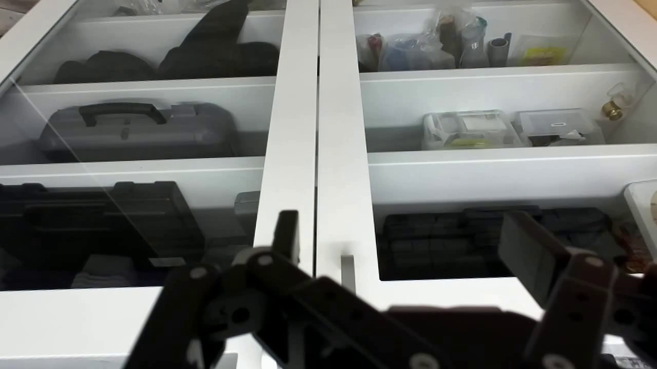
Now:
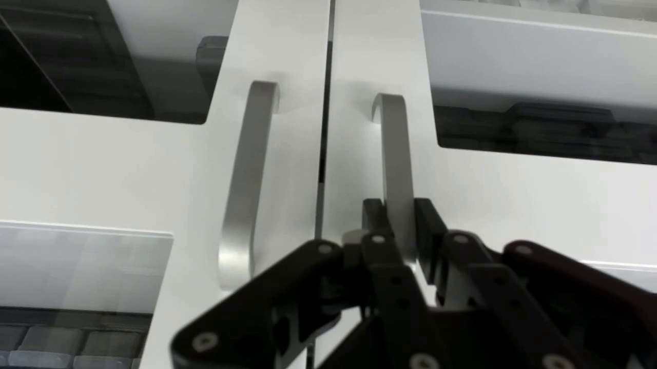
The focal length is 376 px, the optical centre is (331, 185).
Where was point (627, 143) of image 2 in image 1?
[557, 227]
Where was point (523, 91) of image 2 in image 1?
[468, 199]
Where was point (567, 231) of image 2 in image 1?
hidden
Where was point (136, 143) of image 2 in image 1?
hidden
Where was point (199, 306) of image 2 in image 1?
out of view
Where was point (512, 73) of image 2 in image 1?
[455, 189]
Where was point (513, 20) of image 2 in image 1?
[442, 161]
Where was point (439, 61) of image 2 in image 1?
[401, 189]
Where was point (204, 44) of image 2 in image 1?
[239, 200]
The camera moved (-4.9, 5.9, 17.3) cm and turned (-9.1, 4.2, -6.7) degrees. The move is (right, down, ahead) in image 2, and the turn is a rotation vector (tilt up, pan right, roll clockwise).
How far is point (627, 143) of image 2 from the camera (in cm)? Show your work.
In image 1: (557, 227)
Lens distortion: small
With the camera's turn undone = (557, 227) rotated by (9.1, -4.2, 6.7) degrees = (516, 190)
Shift in x = 516 - 627 = -111 px
Pixels from centre = 516 - 331 = 185 px
Depth = (focal length · move right - pixels from centre · move ahead) / shift = (376 · (-4.9) - 185 · 17.3) / (-111) = (-1842.4 - 3200.5) / (-111) = -5042.9 / (-111) = 45.4 cm
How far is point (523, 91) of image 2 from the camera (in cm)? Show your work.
In image 1: (468, 199)
Lens distortion: small
With the camera's turn undone = (468, 199) rotated by (9.1, -4.2, 6.7) degrees = (439, 154)
Shift in x = 439 - 523 = -84 px
Pixels from centre = 439 - 331 = 108 px
Depth = (focal length · move right - pixels from centre · move ahead) / shift = (376 · (-4.9) - 108 · 17.3) / (-84) = (-1842.4 - 1868.4) / (-84) = -3710.8 / (-84) = 44.2 cm
